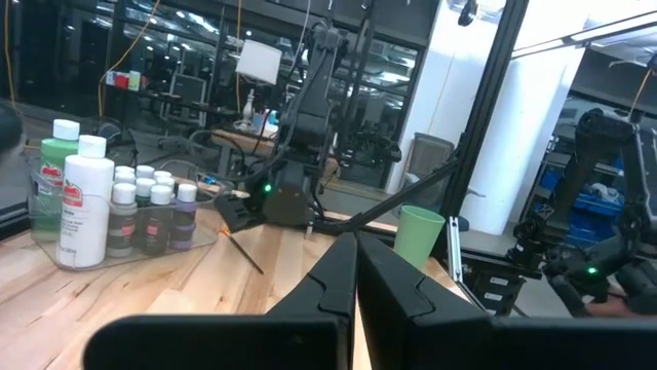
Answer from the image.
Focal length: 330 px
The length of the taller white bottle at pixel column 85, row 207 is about 16.5 cm.
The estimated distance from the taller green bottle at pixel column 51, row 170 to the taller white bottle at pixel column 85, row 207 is 8.6 cm.
